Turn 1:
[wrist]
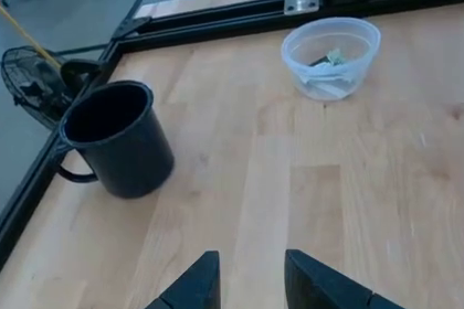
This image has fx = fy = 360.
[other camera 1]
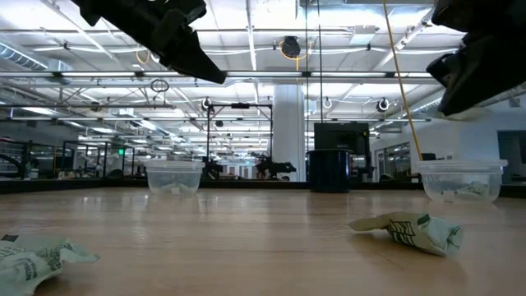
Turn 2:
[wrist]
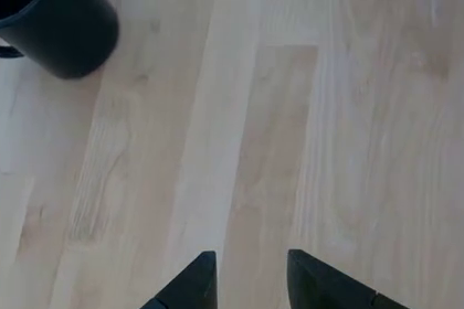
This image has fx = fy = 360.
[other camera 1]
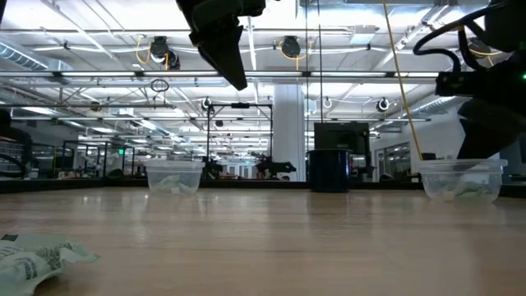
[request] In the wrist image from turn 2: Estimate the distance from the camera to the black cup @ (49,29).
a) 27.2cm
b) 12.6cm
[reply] a
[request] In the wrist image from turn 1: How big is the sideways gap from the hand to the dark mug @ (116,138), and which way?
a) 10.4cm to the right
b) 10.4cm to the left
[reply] b
